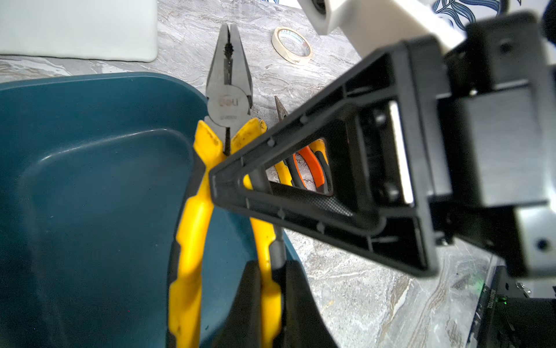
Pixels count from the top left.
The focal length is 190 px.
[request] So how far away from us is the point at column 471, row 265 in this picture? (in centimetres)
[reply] 33.8 centimetres
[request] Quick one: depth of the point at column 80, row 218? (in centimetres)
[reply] 15.5 centimetres
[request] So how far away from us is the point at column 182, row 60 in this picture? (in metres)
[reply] 0.283 metres
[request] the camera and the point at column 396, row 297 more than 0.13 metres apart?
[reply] Yes
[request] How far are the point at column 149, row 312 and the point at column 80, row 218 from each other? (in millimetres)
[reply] 89 millimetres
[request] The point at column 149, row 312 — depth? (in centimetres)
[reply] 14.7 centimetres
